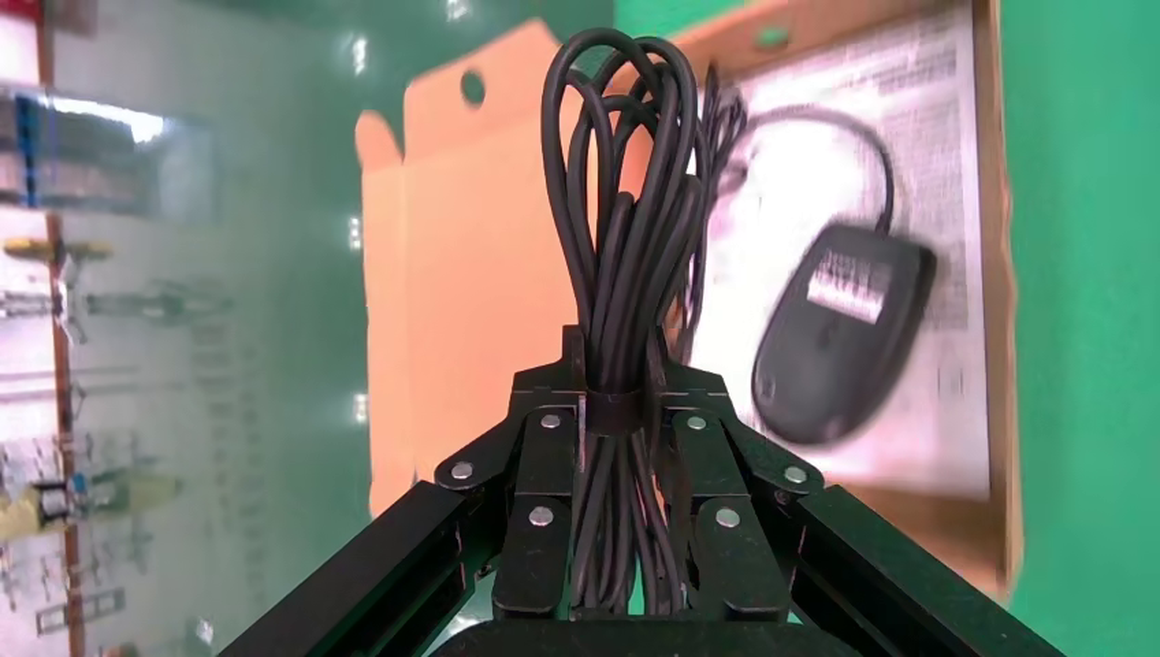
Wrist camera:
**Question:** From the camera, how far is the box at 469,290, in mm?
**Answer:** That's 394 mm.

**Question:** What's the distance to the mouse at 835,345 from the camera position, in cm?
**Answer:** Roughly 26.5 cm.

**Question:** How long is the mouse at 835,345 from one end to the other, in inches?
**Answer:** Somewhere around 4.0 in.

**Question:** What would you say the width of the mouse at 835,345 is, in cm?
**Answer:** Probably around 6.0 cm.

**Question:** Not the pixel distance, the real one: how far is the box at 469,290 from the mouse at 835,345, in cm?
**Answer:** Roughly 23.0 cm in a straight line.

